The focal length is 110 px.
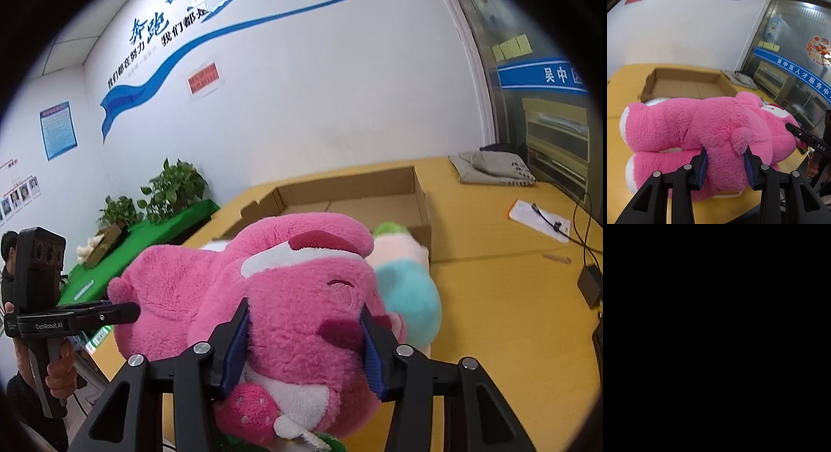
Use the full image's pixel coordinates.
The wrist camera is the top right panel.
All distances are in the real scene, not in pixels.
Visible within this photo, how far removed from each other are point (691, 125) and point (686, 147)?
0.030 meters

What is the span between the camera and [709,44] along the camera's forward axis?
37.58 inches

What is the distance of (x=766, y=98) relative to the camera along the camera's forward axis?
0.934 meters

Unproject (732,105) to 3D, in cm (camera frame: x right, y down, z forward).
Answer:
(1.7, -0.8, 13.1)

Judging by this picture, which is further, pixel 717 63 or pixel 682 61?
pixel 717 63

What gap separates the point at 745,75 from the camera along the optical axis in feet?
3.703

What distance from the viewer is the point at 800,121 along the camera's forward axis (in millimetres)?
716

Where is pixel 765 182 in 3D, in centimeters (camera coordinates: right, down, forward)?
(3.2, 4.9, 5.7)

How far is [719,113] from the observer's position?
0.405 ft

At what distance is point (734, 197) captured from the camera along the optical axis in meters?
0.219

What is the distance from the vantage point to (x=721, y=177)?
0.342 ft

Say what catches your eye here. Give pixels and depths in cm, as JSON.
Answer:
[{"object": "open cardboard box", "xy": [686, 86], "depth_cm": 59.1}, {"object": "pink plush bear", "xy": [699, 131], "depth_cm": 11.6}]

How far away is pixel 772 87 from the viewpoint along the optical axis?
977 mm

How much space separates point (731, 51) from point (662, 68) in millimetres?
861

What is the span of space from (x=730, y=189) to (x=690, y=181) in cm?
6.7

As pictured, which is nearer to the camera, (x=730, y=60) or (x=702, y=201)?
(x=702, y=201)

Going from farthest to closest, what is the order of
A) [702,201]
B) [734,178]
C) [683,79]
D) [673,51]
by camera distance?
[673,51] → [683,79] → [702,201] → [734,178]

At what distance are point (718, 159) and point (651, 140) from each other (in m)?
0.093
